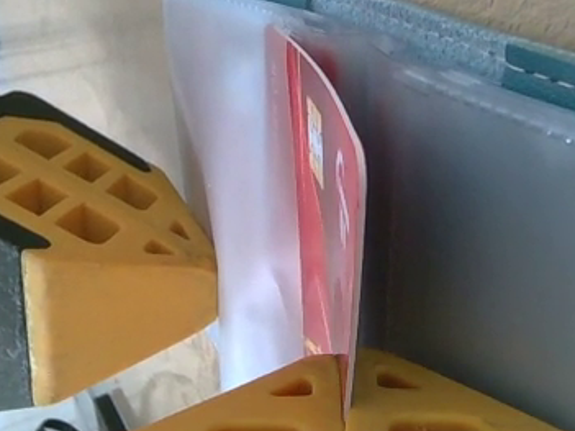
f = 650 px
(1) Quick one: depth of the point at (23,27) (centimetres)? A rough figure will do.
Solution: 37
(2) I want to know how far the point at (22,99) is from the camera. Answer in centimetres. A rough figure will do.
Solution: 16
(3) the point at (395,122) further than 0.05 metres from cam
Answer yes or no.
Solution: Yes
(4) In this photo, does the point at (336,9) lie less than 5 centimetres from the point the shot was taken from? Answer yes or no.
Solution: No
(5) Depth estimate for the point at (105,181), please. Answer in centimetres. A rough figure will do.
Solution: 15
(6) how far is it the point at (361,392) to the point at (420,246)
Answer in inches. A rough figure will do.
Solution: 1
